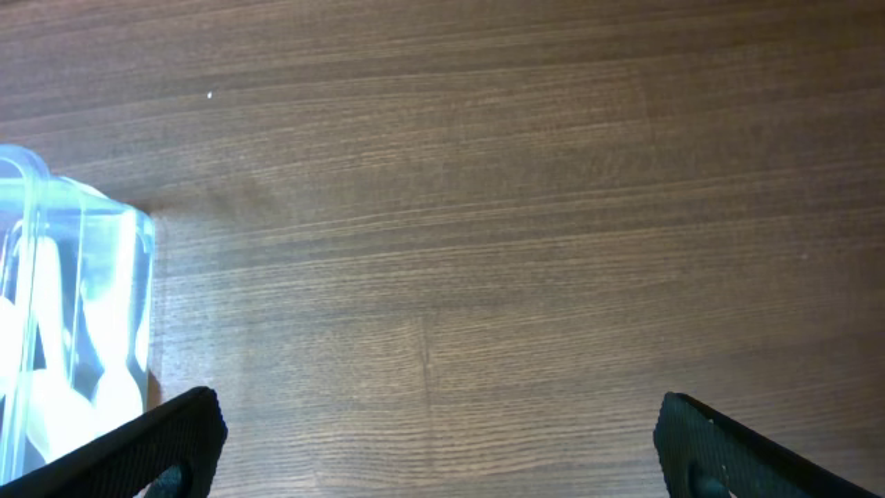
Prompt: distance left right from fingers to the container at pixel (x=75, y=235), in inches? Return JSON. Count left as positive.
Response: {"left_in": 10.0}

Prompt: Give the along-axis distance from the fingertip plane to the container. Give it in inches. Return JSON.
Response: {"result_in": 8.3}

